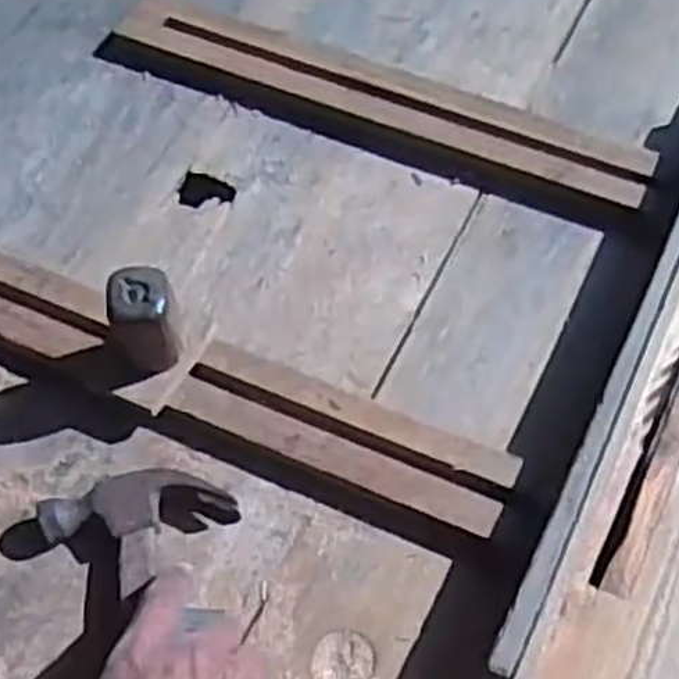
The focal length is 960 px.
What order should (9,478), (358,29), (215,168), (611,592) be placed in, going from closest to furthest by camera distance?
(611,592) < (9,478) < (215,168) < (358,29)

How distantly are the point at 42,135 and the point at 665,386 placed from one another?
499 mm

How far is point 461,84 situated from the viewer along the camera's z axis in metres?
0.787

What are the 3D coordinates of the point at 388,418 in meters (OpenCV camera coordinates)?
(0.030, 0.049, 0.589)

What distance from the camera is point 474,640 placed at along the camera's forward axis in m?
0.516

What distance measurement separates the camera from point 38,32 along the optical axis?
842mm

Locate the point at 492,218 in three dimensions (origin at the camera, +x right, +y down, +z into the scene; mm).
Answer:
(111, -86, 697)

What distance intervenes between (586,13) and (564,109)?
0.121 meters

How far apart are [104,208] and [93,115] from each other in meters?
0.095

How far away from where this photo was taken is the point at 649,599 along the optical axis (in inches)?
20.98

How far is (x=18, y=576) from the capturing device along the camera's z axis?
1.867 feet

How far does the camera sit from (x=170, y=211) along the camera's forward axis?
0.720 metres

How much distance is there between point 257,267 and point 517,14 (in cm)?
33.3

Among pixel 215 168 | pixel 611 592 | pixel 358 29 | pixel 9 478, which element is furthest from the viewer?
pixel 358 29

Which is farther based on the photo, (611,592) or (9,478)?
(9,478)

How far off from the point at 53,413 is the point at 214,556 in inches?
5.83

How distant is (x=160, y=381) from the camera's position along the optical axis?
0.598 meters

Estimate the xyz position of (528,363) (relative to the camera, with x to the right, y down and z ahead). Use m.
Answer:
(0.124, 0.016, 0.625)

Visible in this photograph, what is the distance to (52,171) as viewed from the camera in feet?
2.466

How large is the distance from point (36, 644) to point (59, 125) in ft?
1.338

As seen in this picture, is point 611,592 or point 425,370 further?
point 425,370

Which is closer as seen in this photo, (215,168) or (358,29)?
(215,168)

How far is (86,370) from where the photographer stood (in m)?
0.632
